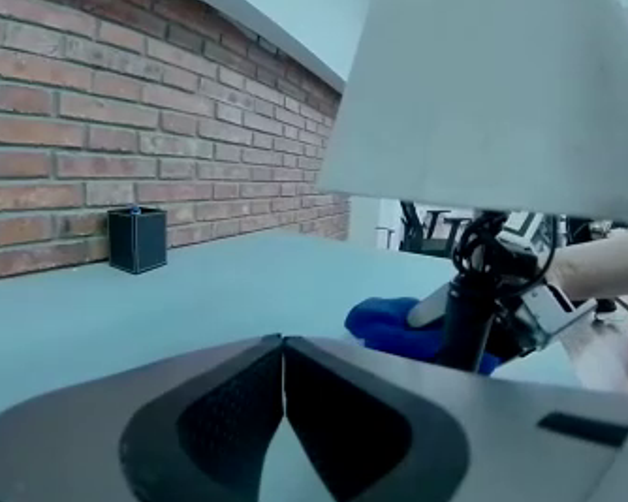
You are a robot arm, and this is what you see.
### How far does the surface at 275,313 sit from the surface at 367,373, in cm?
It's about 35.7 centimetres.

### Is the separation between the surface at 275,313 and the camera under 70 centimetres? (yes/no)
Yes

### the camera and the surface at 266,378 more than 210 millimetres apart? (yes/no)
No

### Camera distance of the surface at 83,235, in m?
Looks like 0.473 metres.

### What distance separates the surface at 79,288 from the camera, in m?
0.399 metres or so.

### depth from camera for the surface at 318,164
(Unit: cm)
That's 135.5 centimetres.

